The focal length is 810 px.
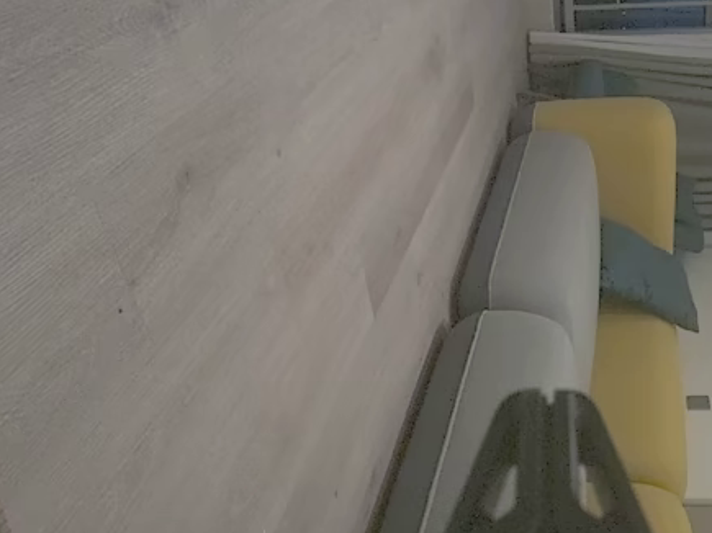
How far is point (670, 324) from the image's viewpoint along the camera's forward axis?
292.9 cm

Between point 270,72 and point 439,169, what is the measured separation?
1.00 m

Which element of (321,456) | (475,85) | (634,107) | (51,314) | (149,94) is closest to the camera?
(51,314)

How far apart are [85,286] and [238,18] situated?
1.536 feet

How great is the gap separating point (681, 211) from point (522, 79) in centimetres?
102.7

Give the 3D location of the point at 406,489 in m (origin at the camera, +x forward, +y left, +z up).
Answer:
(1.563, -0.093, -0.434)

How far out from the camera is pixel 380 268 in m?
1.68

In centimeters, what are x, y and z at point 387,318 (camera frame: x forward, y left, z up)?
(171.6, -6.3, -10.8)

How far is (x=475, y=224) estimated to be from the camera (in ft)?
8.57

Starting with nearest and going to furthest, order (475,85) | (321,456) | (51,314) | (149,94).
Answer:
(51,314) < (149,94) < (321,456) < (475,85)

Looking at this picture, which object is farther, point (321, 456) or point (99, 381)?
point (321, 456)

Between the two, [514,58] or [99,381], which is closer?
[99,381]

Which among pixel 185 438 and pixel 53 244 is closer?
pixel 53 244

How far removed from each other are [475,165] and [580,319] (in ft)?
2.24

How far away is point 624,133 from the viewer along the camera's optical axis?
314.0cm

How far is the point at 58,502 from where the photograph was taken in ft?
2.56

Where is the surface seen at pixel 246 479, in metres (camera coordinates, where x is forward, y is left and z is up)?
(1.116, 0.142, -0.284)

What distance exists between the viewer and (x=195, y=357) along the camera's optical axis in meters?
1.01

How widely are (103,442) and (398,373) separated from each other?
3.216ft

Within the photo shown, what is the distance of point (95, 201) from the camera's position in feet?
2.80

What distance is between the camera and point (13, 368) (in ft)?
2.44

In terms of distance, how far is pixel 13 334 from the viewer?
745 millimetres

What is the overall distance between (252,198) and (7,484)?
0.54m
